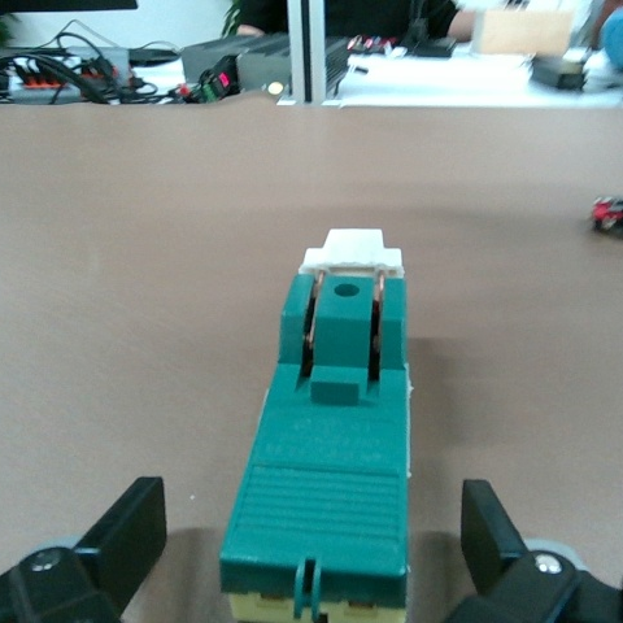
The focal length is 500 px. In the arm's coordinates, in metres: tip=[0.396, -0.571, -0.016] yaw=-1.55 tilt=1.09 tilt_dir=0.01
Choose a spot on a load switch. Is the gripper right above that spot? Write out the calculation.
Load switch: at (327, 467)
Going straight down, the gripper lands at: (313, 507)
Offset right in the picture ≈ 0.006 m
Offset up in the picture ≈ -0.015 m (measured in the arm's xy plane; from this camera angle, the point appears above the landing spot)
Picture right, in the arm's axes = (cos(yaw), sin(yaw)) = (cos(-1.55), sin(-1.55)) = (0.021, -1.000)
Picture up, in the arm's axes = (-sin(yaw), cos(yaw)) = (1.000, 0.021)
Move = offset right × picture right + offset up × picture up = 0.006 × (0.021, -1.000) + (-0.015) × (1.000, 0.021) = (-0.015, -0.006) m
Goal = tip + move = (0.396, -0.571) + (-0.015, -0.006) = (0.381, -0.577) m
Length of the move = √((-0.015)² + (-0.006)²) = 0.016 m
Lined up (within 0.02 m)? 0.016 < 0.02, so yes
